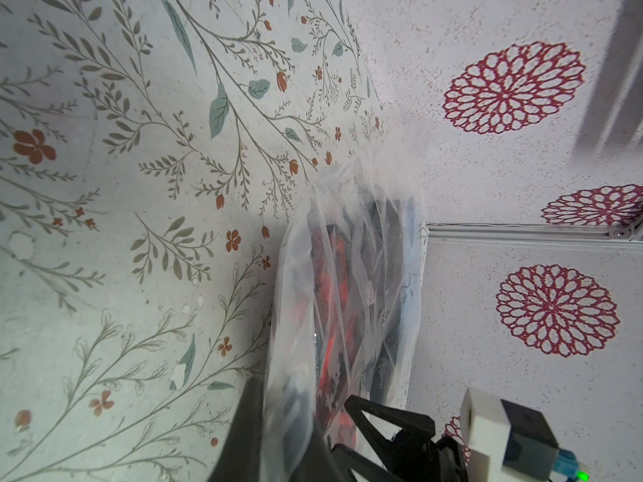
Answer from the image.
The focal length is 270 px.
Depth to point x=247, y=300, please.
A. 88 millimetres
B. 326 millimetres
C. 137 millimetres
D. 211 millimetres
D. 211 millimetres
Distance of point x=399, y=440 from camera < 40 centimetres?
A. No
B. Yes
B. Yes
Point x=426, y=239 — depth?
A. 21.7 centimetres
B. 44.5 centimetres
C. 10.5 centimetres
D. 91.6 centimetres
D. 91.6 centimetres
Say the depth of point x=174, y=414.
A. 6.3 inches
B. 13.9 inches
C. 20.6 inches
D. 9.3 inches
A. 6.3 inches
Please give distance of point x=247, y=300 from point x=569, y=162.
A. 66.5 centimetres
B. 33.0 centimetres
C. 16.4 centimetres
A. 66.5 centimetres
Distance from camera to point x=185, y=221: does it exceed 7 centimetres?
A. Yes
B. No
A. Yes
